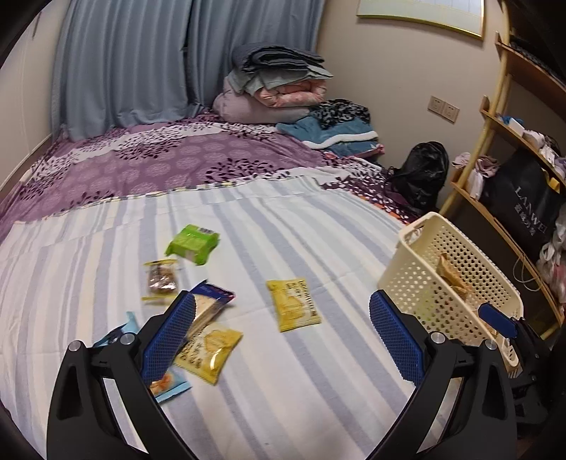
### Going by depth from the camera, is the surface at <360, 116> the nearer one relative to the surface at <130, 239>?
No.

### Going by depth from the camera, is the surface at <220, 151> the nearer one relative to the surface at <442, 224>?
No.

### Going by depth from the camera, is the surface at <328, 55> the nearer one relative to the surface at <239, 72>?
No.

